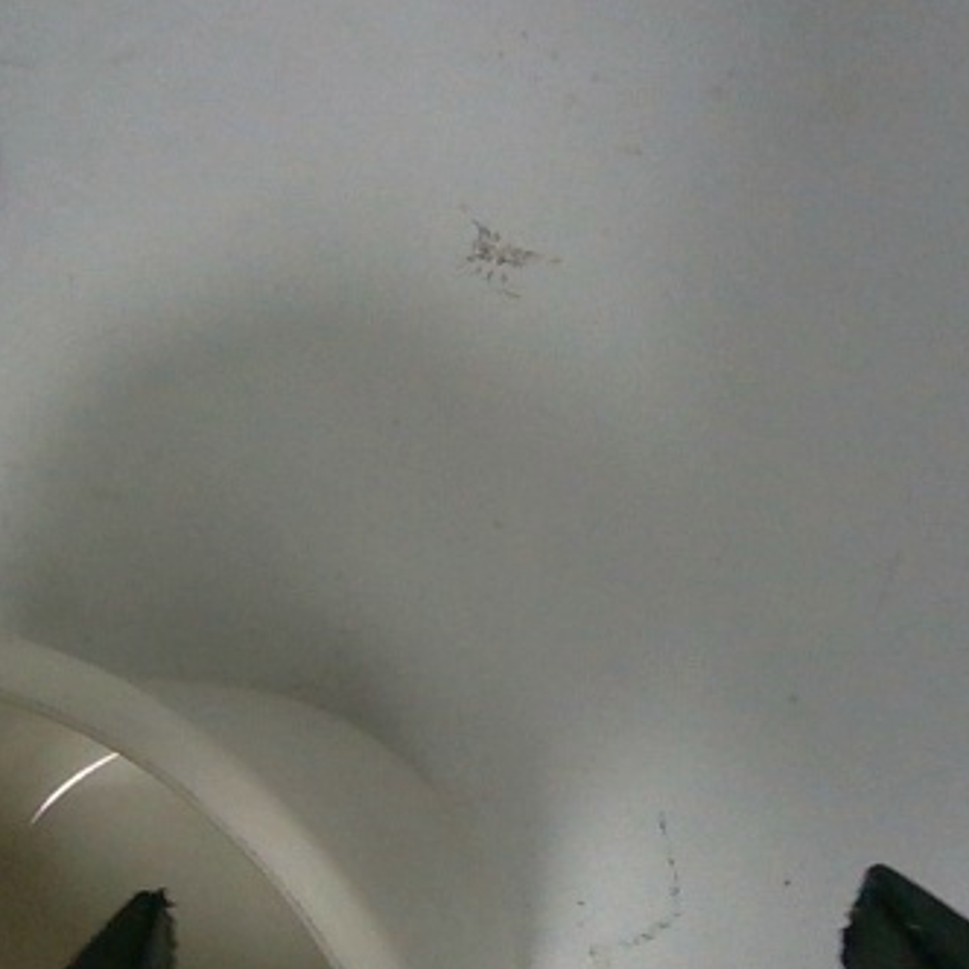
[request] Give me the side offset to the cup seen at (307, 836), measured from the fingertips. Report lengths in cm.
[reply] Left 1.2 centimetres
